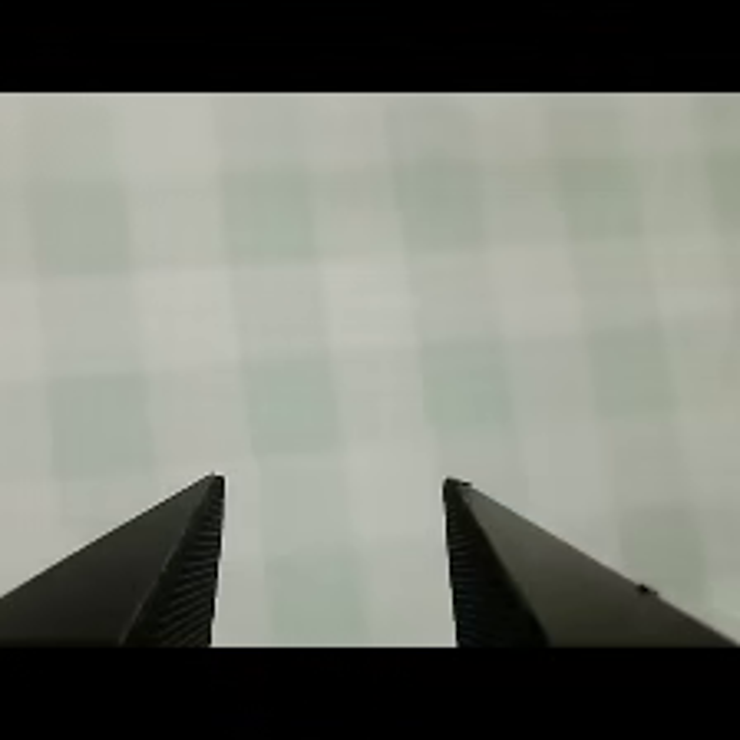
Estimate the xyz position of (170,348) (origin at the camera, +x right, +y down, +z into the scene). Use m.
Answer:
(-0.072, -0.014, 0.327)

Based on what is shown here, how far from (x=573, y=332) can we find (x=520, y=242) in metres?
0.05

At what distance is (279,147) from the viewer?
1.134ft

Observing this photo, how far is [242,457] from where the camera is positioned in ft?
1.07

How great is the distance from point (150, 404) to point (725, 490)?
256mm

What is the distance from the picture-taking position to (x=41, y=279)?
32.2 centimetres

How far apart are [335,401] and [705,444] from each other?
0.560ft

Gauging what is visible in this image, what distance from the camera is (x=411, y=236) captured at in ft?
1.15

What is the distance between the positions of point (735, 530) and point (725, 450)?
0.04 meters

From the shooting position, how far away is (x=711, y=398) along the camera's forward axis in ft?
1.20

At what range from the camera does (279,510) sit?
32.4cm

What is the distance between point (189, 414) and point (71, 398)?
0.155 feet

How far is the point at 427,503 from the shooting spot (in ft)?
1.10

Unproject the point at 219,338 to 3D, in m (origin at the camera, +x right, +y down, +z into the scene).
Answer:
(-0.052, -0.018, 0.330)

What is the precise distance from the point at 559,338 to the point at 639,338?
39 mm

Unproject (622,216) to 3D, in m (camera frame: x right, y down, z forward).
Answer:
(0.129, -0.078, 0.369)

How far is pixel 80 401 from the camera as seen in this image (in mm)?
318

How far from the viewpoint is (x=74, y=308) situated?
0.32m
